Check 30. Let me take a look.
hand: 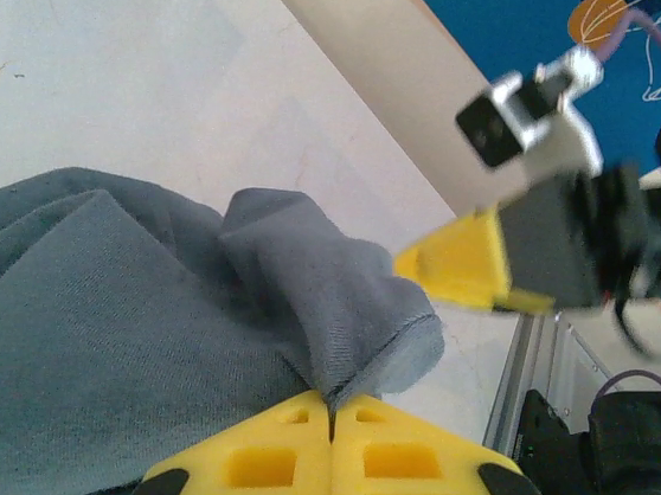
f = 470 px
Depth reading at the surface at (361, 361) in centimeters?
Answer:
9.6 cm
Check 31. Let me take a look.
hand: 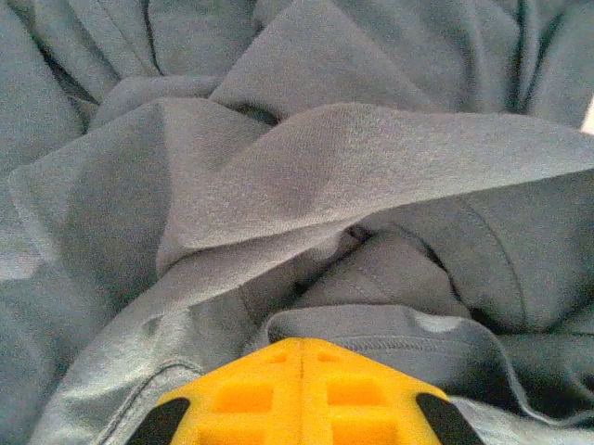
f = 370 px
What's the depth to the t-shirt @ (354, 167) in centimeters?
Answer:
9.4 cm
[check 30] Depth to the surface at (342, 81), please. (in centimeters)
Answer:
63.0 cm
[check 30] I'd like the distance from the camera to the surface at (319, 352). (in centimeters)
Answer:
9.7 cm
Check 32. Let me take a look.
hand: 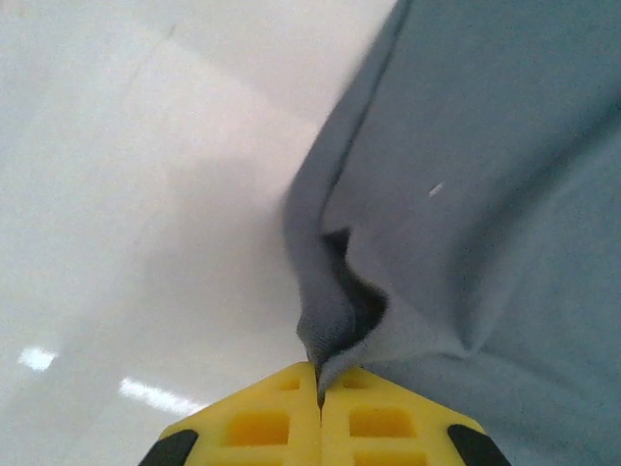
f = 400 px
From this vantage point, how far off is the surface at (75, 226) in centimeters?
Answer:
13.2 cm
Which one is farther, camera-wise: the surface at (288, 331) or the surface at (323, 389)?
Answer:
the surface at (288, 331)
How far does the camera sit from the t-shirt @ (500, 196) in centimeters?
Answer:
16.4 cm
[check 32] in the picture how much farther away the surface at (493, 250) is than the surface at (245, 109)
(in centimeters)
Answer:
2.2 cm
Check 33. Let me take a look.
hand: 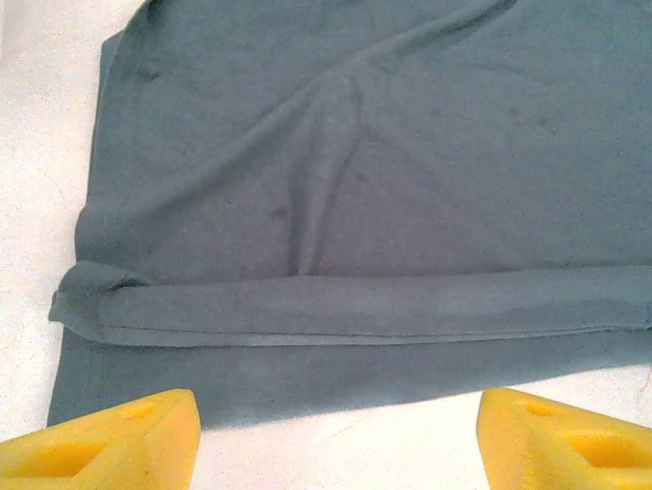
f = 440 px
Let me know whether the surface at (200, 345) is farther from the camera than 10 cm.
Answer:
yep
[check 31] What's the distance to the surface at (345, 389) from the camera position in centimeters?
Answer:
7.2 cm
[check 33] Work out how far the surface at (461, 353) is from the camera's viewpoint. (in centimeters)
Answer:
26.9 cm
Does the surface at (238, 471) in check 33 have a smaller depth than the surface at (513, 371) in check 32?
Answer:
nope
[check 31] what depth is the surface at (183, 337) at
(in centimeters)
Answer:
16.1 cm
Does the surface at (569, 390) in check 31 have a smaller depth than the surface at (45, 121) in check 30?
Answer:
yep
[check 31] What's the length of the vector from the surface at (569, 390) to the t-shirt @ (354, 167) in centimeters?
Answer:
12.8 cm
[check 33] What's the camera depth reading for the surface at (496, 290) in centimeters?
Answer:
28.8 cm
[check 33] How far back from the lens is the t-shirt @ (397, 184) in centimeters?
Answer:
30.3 cm
